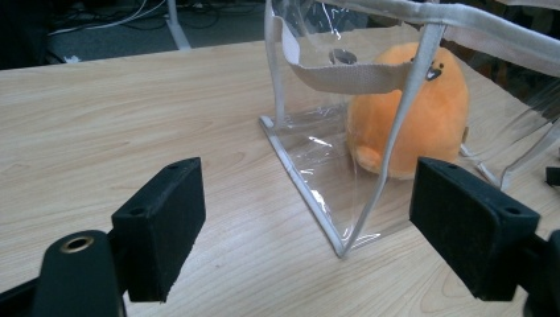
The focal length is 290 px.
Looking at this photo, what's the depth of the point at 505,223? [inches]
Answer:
2.5 in
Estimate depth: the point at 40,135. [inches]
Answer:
12.2 in
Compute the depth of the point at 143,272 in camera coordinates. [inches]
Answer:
2.6 in
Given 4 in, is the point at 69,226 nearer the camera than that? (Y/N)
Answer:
N
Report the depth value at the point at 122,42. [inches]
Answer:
59.8 in
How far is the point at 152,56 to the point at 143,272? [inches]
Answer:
17.3 in
